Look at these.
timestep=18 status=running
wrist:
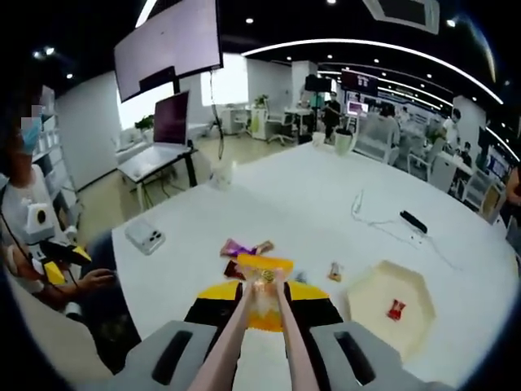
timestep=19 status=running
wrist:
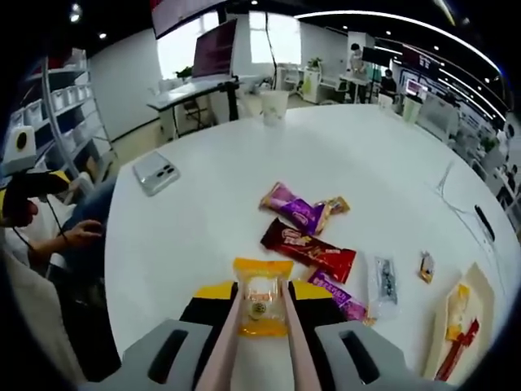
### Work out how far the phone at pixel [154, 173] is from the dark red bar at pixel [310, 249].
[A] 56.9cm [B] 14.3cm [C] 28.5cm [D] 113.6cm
C

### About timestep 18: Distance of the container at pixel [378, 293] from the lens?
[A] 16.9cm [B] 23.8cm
B

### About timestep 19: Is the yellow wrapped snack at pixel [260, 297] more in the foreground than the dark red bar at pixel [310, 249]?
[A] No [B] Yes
B

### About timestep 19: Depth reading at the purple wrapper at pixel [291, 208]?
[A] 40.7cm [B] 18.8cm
B

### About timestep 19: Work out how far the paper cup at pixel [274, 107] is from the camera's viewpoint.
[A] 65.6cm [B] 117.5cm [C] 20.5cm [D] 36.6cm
D

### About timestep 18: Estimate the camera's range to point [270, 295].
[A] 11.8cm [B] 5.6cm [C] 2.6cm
A

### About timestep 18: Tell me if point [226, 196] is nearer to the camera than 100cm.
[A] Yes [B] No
A

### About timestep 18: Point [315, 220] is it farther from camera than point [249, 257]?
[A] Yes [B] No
A

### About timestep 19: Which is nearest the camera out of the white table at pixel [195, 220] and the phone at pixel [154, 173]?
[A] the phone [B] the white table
B

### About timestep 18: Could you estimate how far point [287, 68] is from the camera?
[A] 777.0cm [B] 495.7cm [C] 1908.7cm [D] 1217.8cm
B

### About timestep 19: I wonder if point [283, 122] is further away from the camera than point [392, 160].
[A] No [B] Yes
B

